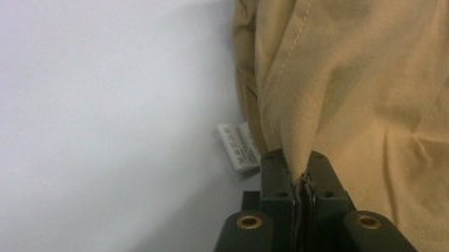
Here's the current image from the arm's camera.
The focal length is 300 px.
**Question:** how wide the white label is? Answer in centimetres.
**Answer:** Side to side, the width of the white label is about 1.5 centimetres.

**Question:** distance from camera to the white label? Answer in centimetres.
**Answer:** From the lens, the white label is about 15.1 centimetres away.

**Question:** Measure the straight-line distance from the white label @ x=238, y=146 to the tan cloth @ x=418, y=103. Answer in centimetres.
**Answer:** The estimated distance from the tan cloth to the white label is 11.5 centimetres.

